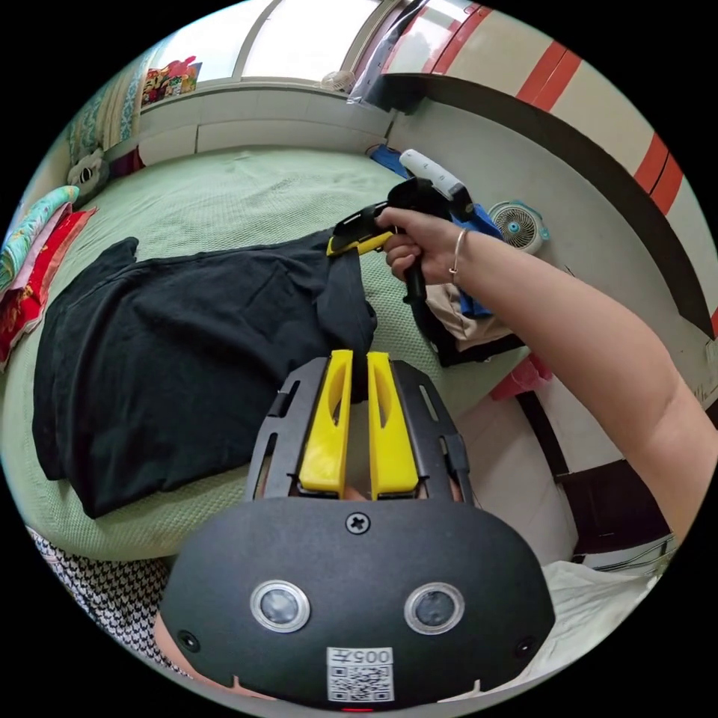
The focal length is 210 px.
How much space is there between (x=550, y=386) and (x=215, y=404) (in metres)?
1.58

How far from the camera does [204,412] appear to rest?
0.23m

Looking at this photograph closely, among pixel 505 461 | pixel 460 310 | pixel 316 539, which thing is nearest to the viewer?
pixel 316 539

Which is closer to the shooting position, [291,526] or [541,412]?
[291,526]

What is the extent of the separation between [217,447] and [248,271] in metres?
0.29

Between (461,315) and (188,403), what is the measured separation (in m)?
0.43

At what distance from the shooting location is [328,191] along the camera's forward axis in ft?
1.94

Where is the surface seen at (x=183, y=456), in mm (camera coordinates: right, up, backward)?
(-232, -120, -198)

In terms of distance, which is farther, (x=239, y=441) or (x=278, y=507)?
(x=239, y=441)

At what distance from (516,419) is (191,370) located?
5.234ft

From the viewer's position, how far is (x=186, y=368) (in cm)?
23.7

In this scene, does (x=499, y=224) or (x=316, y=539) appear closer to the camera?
(x=316, y=539)

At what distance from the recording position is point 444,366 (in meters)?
0.37

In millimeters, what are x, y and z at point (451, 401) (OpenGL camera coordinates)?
(174, -72, -383)

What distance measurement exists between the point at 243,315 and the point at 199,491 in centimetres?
25.9

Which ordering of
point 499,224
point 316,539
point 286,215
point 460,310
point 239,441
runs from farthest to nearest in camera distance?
point 499,224
point 286,215
point 460,310
point 239,441
point 316,539

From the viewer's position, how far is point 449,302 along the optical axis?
13.24 inches

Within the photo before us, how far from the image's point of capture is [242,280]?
1.032 feet

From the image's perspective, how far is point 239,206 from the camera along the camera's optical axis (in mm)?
433

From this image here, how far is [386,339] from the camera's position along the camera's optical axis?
364 millimetres

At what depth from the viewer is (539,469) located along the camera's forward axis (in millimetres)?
1025

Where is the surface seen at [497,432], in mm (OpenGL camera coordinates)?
(812, -409, -1066)

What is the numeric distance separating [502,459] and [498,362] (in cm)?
93.6
